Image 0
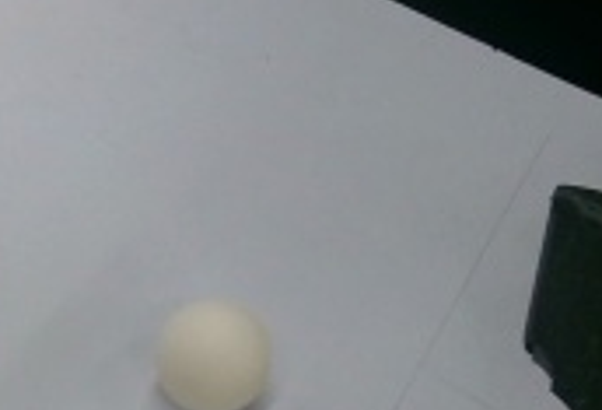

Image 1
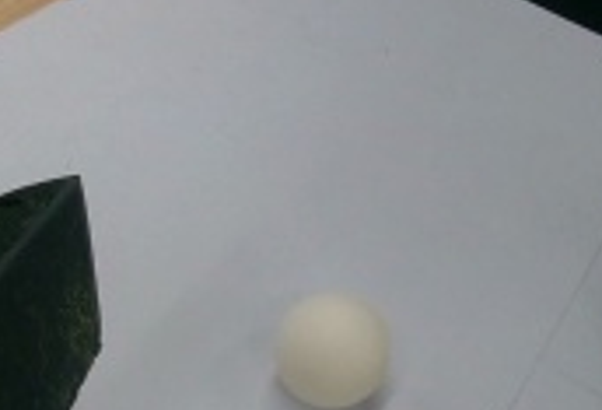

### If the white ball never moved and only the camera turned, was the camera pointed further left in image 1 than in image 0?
Yes.

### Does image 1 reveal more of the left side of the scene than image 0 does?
Yes.

